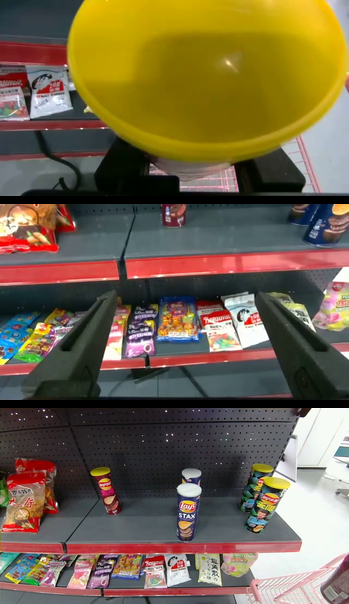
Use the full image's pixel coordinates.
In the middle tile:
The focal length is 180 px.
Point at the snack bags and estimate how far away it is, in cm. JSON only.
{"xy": [174, 315], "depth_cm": 74.2}
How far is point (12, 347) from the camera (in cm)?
66.8
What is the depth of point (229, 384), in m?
0.946
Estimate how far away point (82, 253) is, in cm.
38.9
